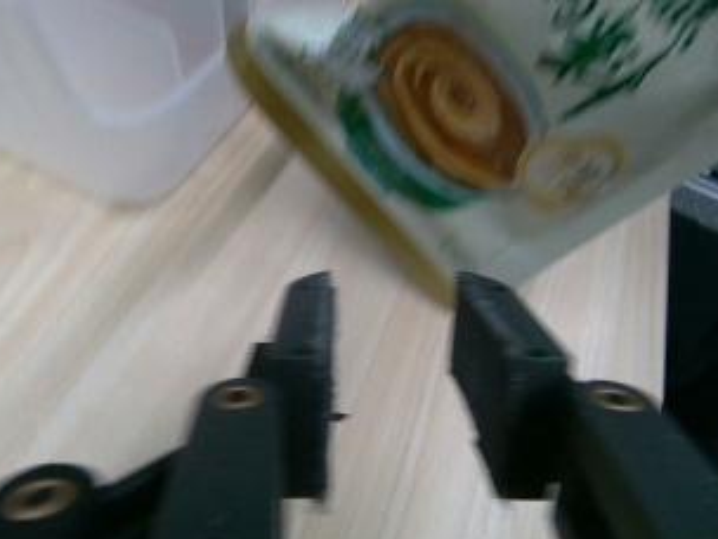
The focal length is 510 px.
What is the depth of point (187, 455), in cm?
5.9
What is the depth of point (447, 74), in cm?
14.4
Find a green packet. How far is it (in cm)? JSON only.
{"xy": [497, 121], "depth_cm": 14.8}
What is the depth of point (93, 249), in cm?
18.4
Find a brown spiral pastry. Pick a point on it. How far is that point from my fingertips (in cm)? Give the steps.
Where the fingertips would meet: at (393, 318), depth ≈ 11.4 cm
Brown spiral pastry: at (447, 105), depth ≈ 15.0 cm
Forward = object depth - fingertip depth = 15.0 - 11.4 = 3.6 cm
Right of the fingertips ≈ 1.9 cm
Down from the fingertips ≈ -6.0 cm
Distance = sqrt(forward^2 + right^2 + down^2) = sqrt(3.6^2 + 1.9^2 + (-6.0)^2) = 7.3 cm
